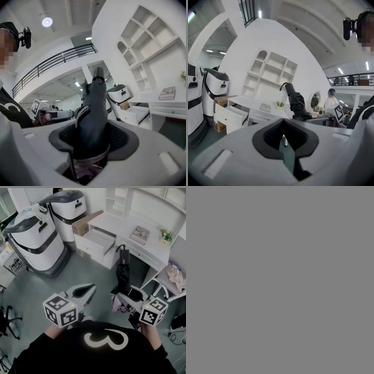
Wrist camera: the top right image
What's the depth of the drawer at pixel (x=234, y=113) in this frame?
approx. 47.6 cm
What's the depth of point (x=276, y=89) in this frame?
approx. 142.2 cm
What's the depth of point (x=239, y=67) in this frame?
approx. 118.7 cm
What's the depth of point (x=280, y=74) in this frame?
approx. 141.7 cm
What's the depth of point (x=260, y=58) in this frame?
approx. 111.9 cm
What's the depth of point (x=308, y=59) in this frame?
approx. 159.1 cm
